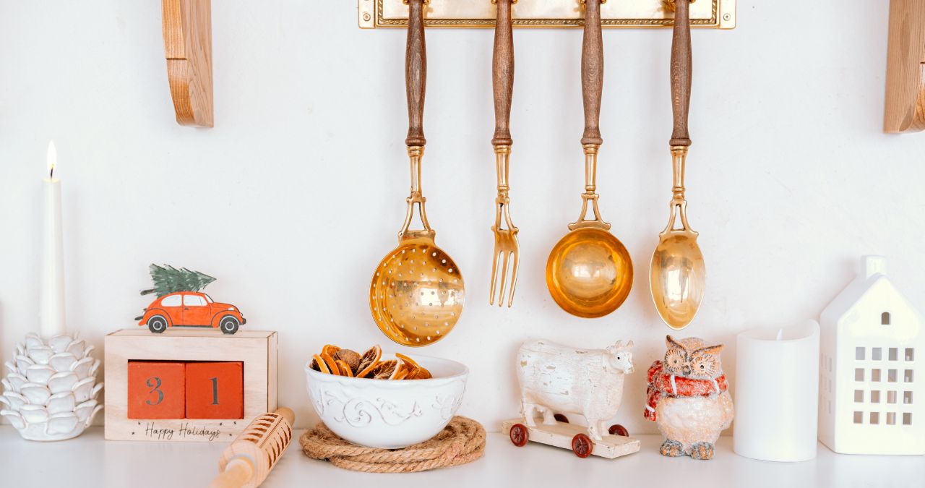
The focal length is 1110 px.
The physical width of the owl figurine comes out to 79 mm.
Physically, out of the coiled rope trivet and the white ceramic bowl seen at column 389, row 403, the larger is the coiled rope trivet.
The real-world length of the wooden calendar block seen at column 191, row 352 comes to approximately 162 mm.
The distance between the lens and the owl figurine is 1019 mm.
